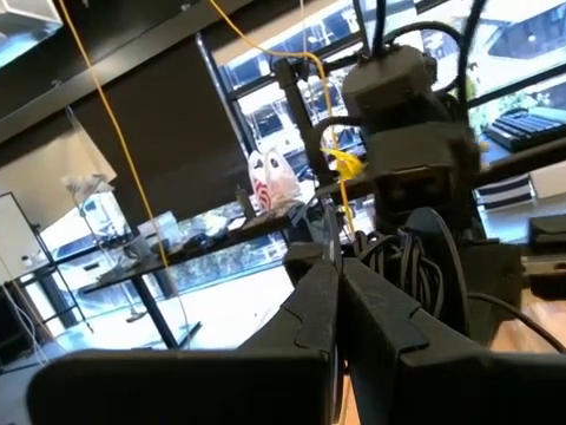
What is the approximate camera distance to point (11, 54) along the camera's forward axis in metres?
3.504

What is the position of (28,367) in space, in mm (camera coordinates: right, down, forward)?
(-2473, 1511, 3738)

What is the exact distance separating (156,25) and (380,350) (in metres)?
3.790

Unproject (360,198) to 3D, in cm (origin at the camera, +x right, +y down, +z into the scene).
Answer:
(22.4, -3.9, 109.8)

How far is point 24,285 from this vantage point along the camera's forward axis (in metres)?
3.893

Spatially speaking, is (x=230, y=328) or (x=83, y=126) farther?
(x=83, y=126)

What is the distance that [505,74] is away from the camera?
2.935 meters

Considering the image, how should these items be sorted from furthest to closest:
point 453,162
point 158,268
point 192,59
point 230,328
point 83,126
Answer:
point 83,126
point 192,59
point 230,328
point 158,268
point 453,162

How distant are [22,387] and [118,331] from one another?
85.2 cm

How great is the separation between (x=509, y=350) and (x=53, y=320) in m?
4.530

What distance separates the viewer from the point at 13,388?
3.369 meters

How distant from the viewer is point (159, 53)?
336.2 centimetres

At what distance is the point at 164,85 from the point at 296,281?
3.554m

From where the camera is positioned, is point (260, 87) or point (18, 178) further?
point (18, 178)

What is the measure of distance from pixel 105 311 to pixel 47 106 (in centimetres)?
210.2

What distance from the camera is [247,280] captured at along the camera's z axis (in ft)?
12.402

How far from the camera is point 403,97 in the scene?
0.254 meters

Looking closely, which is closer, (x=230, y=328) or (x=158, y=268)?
(x=158, y=268)

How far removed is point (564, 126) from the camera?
0.904 meters

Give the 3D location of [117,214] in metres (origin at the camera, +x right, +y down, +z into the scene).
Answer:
(-1.630, 0.018, 3.799)

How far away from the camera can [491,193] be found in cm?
291.1

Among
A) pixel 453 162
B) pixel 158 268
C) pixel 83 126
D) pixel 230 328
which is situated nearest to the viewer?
pixel 453 162

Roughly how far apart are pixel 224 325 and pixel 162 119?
6.291 feet
